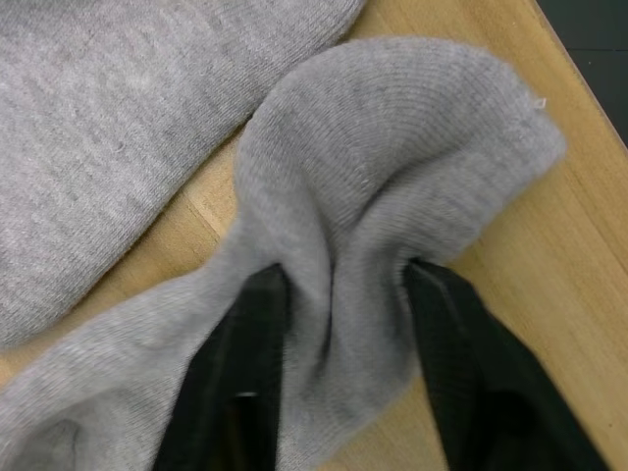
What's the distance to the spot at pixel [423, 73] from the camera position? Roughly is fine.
8 cm
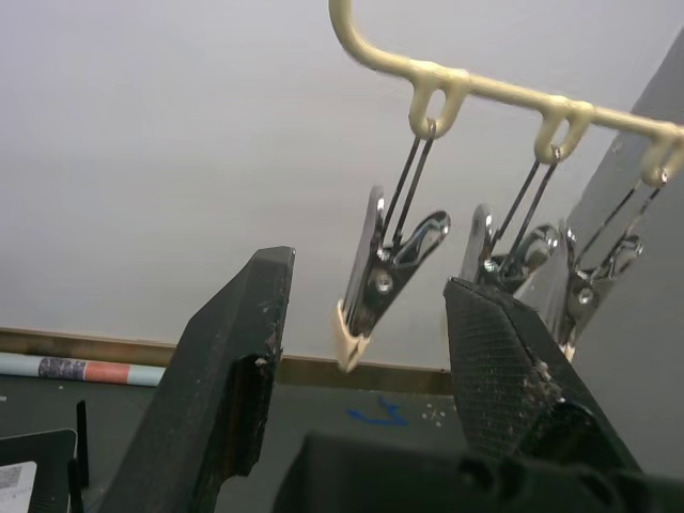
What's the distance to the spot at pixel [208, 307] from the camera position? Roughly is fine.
8 cm
